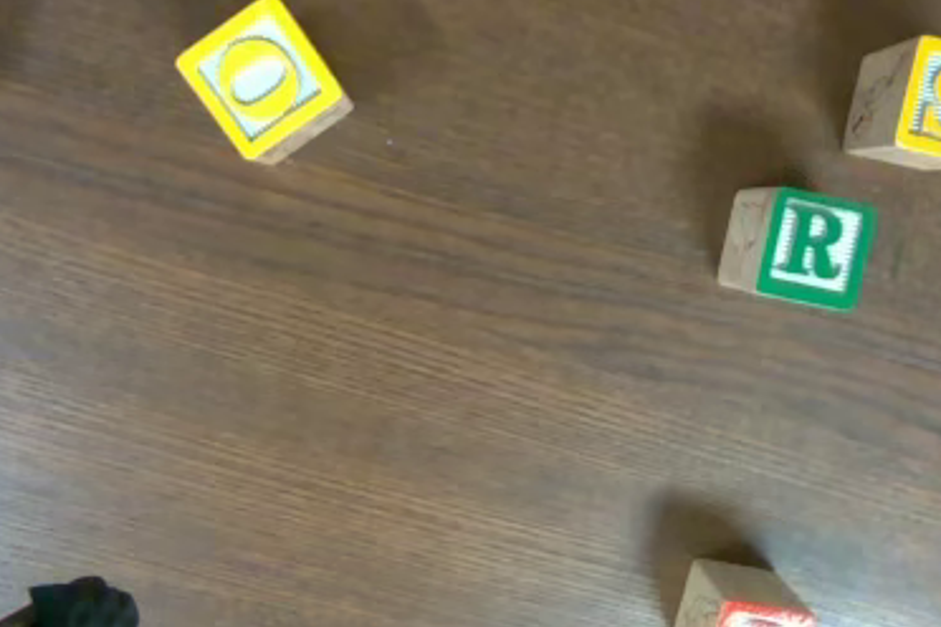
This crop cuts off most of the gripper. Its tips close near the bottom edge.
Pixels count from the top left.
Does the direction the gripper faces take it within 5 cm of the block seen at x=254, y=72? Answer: No
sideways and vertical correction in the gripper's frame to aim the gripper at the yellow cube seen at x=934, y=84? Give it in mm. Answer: 109 mm right, 34 mm up
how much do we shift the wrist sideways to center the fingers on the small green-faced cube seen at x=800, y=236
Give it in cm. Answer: 7.2 cm right
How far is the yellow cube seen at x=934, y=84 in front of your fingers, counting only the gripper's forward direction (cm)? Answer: Roughly 16.1 cm
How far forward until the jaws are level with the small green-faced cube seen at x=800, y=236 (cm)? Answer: Roughly 14.4 cm
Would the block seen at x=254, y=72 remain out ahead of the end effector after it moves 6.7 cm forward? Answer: Yes
